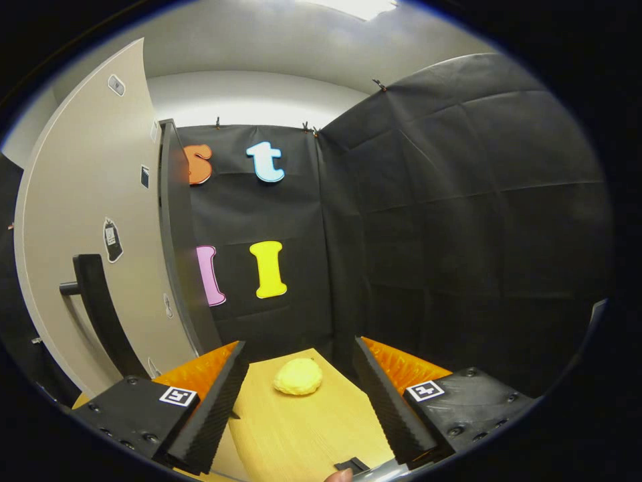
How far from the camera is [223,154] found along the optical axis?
861mm

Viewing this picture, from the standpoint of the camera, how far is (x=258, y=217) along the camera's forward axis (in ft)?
3.046

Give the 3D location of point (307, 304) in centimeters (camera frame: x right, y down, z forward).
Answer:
(-5.9, 35.8, 102.3)

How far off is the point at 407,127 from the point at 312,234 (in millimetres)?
696

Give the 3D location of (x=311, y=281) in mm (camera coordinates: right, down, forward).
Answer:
(-42, 224, 1037)

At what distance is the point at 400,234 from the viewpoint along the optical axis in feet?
2.363

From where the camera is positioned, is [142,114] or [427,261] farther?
[427,261]

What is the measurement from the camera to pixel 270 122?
1041mm

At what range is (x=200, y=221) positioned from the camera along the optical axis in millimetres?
802

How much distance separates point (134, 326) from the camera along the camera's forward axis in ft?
0.446

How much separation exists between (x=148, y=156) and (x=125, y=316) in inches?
11.30

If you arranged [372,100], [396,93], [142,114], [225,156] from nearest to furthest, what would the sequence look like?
[142,114] < [396,93] < [372,100] < [225,156]

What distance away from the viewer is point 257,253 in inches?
36.14

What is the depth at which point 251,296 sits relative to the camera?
2.932ft

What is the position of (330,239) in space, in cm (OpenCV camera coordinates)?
(4.9, -0.6, 107.7)

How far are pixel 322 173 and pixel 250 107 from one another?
66.3 centimetres

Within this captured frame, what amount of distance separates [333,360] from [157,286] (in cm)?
117.5

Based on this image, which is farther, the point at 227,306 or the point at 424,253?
the point at 227,306

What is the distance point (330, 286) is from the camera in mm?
1089

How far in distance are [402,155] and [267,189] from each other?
612 mm

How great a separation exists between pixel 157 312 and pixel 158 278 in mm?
64

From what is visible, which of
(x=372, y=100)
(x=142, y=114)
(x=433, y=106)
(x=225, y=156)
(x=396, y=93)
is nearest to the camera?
(x=142, y=114)

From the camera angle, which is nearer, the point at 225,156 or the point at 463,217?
the point at 463,217
